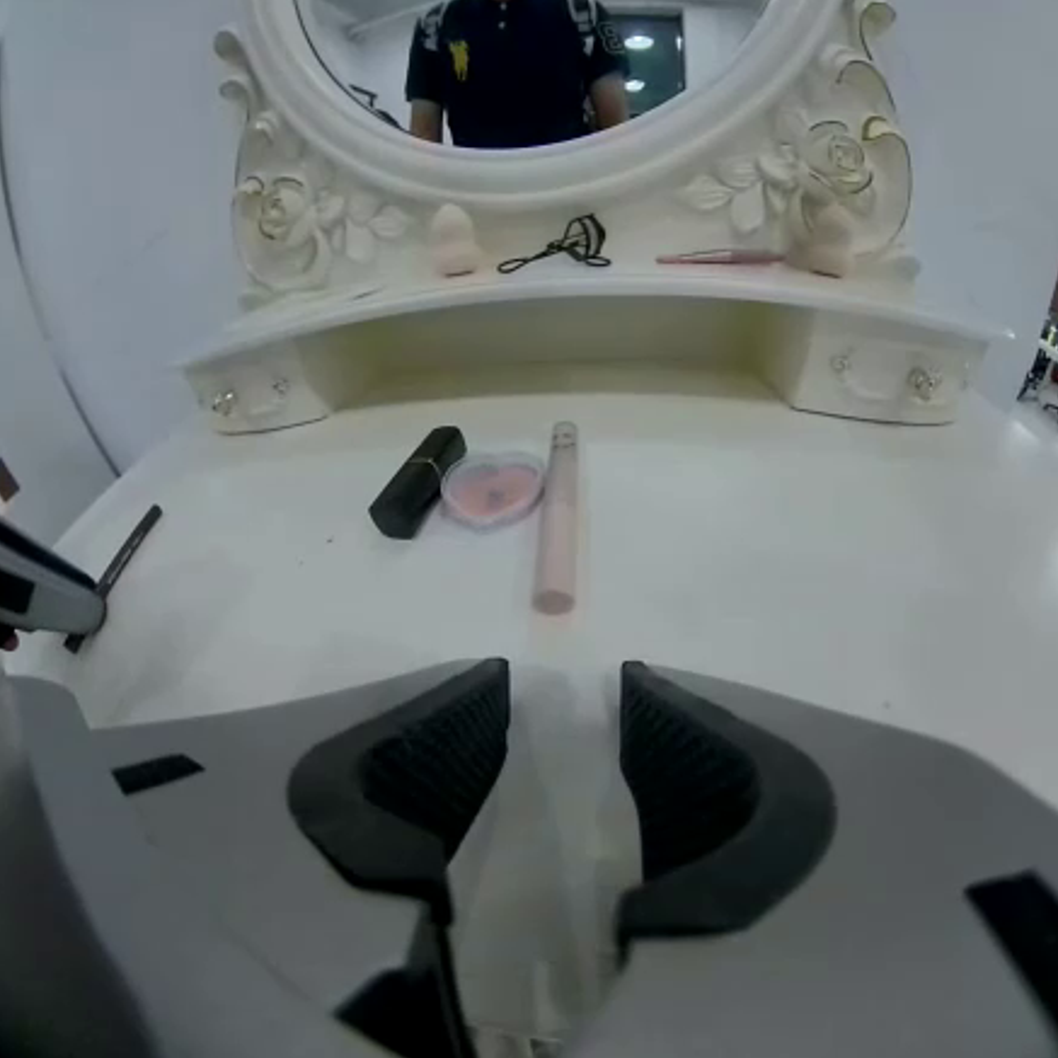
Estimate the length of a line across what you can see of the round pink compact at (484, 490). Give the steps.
Physical span: about 5.0 cm
Endpoints: (441, 490), (541, 490)
Span in the image = 541 - 441 = 100 px
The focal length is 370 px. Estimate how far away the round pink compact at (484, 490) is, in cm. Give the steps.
Distance from the camera = focal length * physical span / span in the image = 370 * 5.0 / 100 = 18.5 cm
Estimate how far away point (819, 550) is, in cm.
14.2
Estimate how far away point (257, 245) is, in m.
0.279
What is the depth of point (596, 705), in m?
0.106
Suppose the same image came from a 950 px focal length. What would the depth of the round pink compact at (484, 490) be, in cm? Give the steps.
Distance from the camera = focal length * physical span / span in the image = 950 * 5.0 / 100 = 47.5 cm
